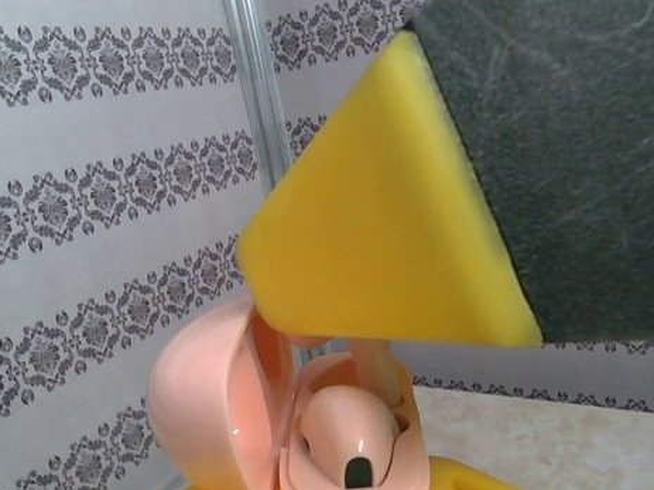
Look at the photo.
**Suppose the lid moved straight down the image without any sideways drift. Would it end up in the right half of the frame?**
No

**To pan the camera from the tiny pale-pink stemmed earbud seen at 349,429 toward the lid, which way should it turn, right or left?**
Left

